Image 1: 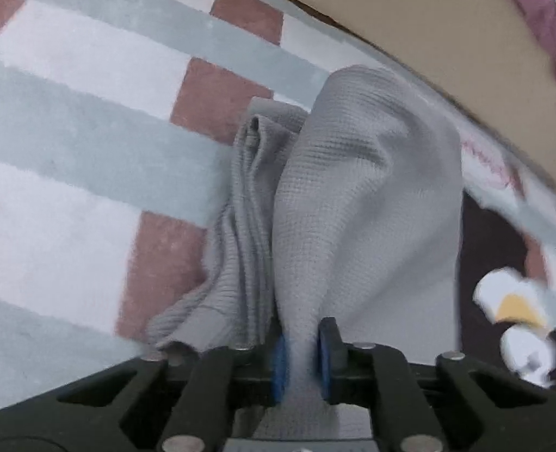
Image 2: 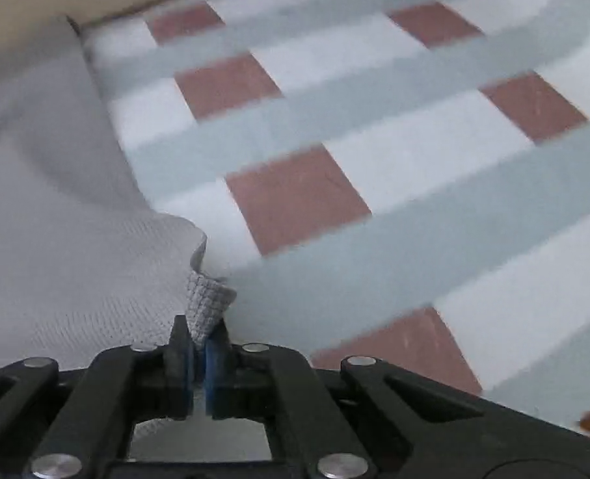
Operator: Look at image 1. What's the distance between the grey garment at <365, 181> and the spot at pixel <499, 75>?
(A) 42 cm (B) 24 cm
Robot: A
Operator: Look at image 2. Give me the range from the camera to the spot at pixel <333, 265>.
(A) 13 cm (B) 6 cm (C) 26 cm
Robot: C
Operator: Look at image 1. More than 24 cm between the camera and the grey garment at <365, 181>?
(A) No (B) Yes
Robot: A
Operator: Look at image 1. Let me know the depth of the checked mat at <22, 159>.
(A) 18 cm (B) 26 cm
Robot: A
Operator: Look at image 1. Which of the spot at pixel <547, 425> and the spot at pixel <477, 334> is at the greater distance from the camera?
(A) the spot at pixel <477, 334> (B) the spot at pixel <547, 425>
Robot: A
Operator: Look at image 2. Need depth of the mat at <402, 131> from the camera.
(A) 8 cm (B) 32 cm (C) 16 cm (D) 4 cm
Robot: B
